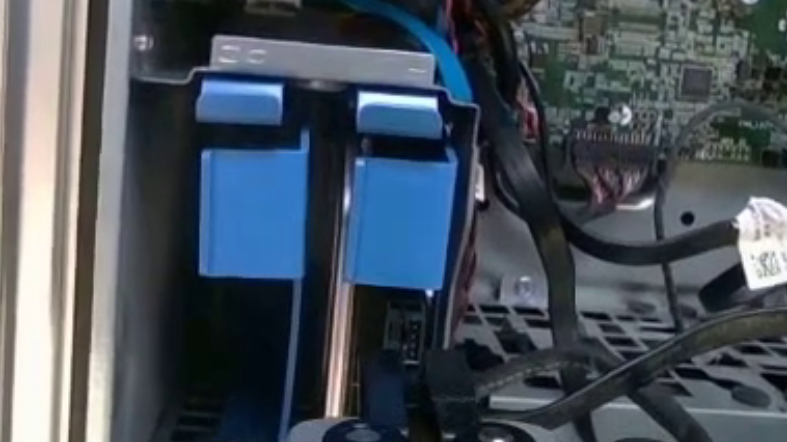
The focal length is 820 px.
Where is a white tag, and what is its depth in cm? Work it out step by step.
Pixel: (765, 225)
Edge pixels: (762, 198), (772, 285)
Size in the image = √((772 - 762)² + (285 - 198)²) = 88 px
Real size ≈ 2.1 cm
Depth = focal length × real size / size in the image = 820 × 2.1 / 88 = 19.6 cm
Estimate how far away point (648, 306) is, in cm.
31.5
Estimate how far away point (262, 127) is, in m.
0.165
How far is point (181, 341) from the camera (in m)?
0.257
